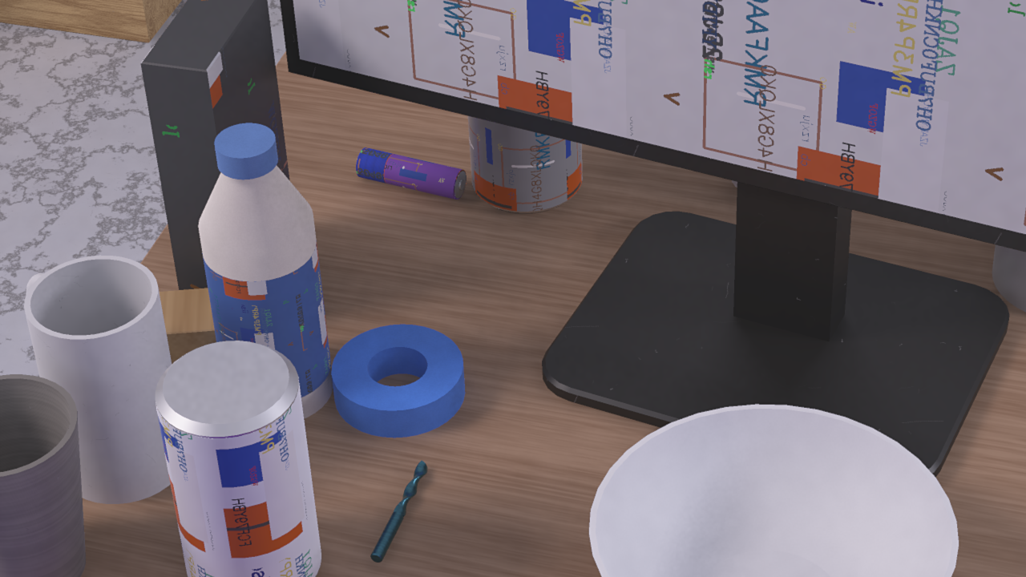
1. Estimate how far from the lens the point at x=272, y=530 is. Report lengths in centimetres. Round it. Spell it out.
One hundred five centimetres.
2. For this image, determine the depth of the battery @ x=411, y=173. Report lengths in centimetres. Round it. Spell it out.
One hundred thirty-four centimetres.
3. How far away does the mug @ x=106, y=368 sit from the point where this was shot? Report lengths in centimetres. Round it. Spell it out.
One hundred nine centimetres.
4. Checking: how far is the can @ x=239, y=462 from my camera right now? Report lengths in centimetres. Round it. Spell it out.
One hundred two centimetres.
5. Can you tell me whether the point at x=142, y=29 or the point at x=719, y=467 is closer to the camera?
The point at x=719, y=467.
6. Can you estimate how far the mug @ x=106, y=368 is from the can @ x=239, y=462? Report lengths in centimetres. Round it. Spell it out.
Eleven centimetres.
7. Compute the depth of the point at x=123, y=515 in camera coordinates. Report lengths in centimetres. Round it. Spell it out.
One hundred fourteen centimetres.
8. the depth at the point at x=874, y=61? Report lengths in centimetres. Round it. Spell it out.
One hundred eight centimetres.
